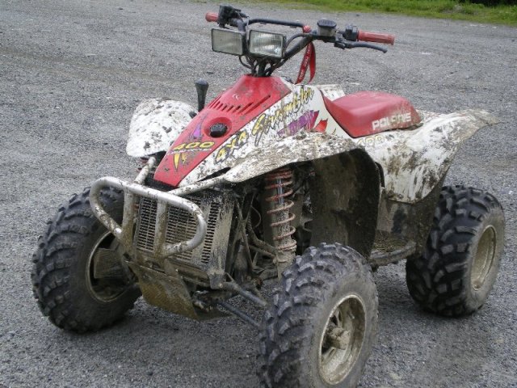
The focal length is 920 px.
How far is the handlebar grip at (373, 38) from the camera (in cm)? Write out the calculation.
Edge pixels: (357, 35), (394, 40)
True size ≈ 12.7 cm
Apparent size = √((394 − 357)² + (40 − 35)²) = 37 px
Depth = focal length × true size ÷ apparent size = 920 × 12.7 ÷ 37 = 315.8 cm
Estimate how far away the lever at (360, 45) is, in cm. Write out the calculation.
Edge pixels: (334, 44), (387, 49)
True size ≈ 18.0 cm
Apparent size = √((387 − 334)² + (49 − 44)²) = 53 px
Depth = focal length × true size ÷ apparent size = 920 × 18.0 ÷ 53 = 312.5 cm
